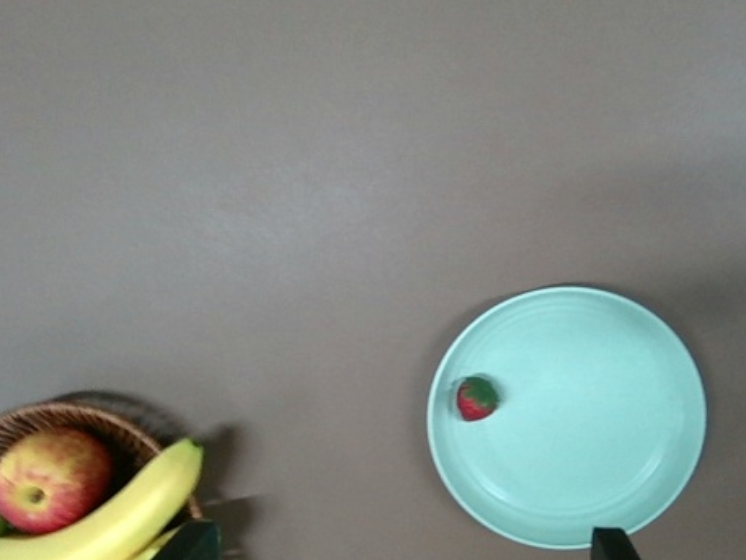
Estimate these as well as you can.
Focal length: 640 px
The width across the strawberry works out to 1.1 in.
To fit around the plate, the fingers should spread 7.8 in.
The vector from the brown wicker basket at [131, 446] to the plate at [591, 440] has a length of 13.8 in.
